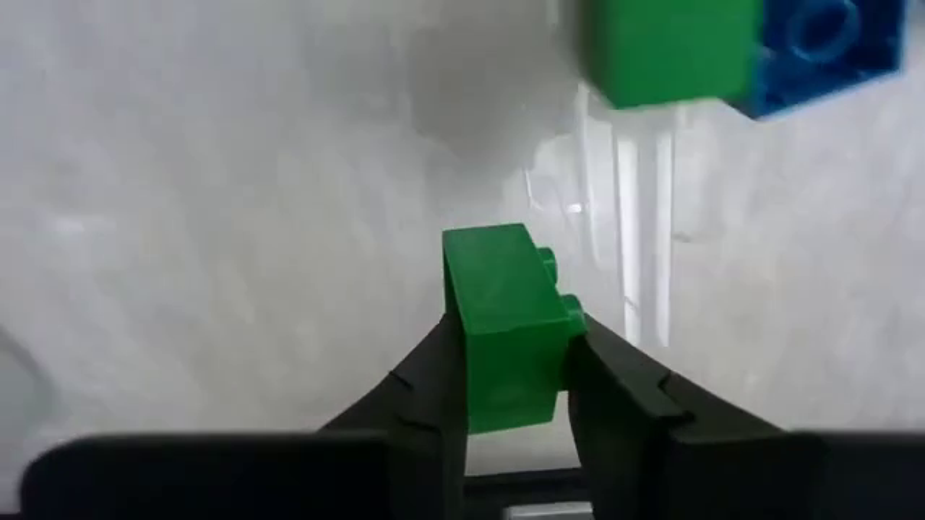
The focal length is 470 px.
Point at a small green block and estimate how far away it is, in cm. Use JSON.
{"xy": [522, 322], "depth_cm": 8.5}
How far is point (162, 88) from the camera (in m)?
0.137
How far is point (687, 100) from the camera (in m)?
0.106
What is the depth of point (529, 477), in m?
0.226
